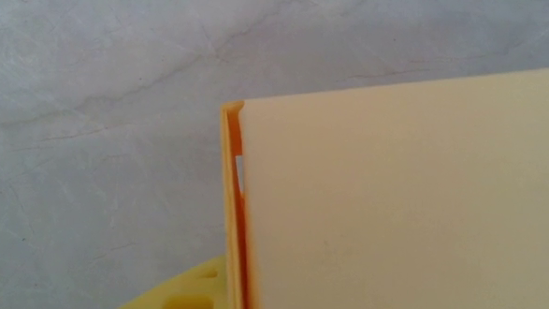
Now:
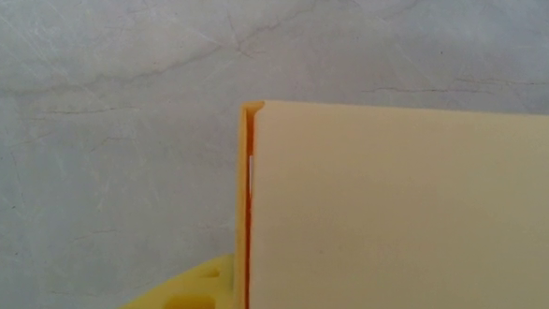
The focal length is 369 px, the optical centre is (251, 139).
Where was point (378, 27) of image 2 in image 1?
[337, 23]
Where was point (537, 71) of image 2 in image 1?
[472, 47]
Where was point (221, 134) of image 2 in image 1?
[216, 137]
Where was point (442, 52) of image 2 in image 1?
[395, 39]
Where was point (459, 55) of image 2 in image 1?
[409, 40]
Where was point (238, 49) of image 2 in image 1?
[217, 56]
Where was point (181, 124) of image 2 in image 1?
[177, 133]
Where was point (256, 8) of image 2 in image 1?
[227, 17]
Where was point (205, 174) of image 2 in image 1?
[208, 177]
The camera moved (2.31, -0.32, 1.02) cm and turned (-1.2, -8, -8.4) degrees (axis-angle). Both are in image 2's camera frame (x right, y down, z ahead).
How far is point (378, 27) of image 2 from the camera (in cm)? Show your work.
Match in image 1: (337, 23)
Lens distortion: small
Without the rotation = (337, 23) rotated by (1.2, 8, 8.4) degrees = (412, 27)
Shift in x = 412 − 378 = 34 px
Pixels from centre = 412 − 251 = 161 px
Depth = (focal length × move right − pixels from centre × move ahead) ÷ shift = (369 × 2.31 − 161 × 1.02) ÷ 34 = (852.39 − 164.22) ÷ 34 = 688.17 ÷ 34 = 20.2 cm
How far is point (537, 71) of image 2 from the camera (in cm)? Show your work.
Match in image 1: (472, 47)
Lens distortion: small
Without the rotation = (472, 47) rotated by (1.2, 8, 8.4) degrees = (564, 70)
Shift in x = 564 − 537 = 27 px
Pixels from centre = 564 − 251 = 313 px
Depth = (focal length × move right − pixels from centre × move ahead) ÷ shift = (369 × 2.31 − 313 × 1.02) ÷ 27 = (852.39 − 319.26) ÷ 27 = 533.13 ÷ 27 = 19.7 cm
